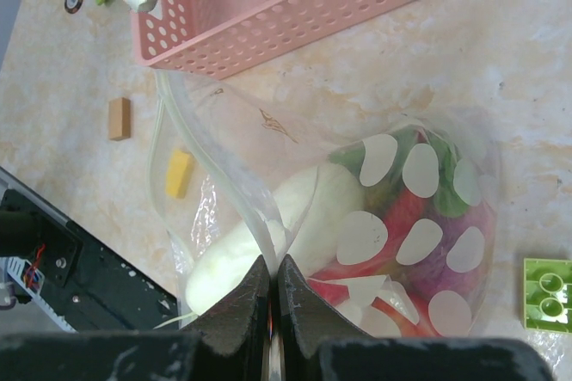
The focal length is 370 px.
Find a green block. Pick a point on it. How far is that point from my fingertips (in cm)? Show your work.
Where the fingertips would meet: at (274, 260), depth ≈ 14.9 cm
Green block: at (551, 275), depth ≈ 24.8 cm
Forward = object depth - fingertip depth = 24.8 - 14.9 = 9.9 cm
Right of the fingertips ≈ 18.4 cm
Down from the fingertips ≈ 2.4 cm
Distance = √(forward² + right² + down²) = √(9.9² + 18.4² + 2.4²) = 21.0 cm
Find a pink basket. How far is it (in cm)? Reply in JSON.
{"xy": [212, 38], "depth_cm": 31.7}
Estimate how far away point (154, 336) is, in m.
0.034
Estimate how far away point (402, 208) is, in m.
0.193
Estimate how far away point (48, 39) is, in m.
0.563
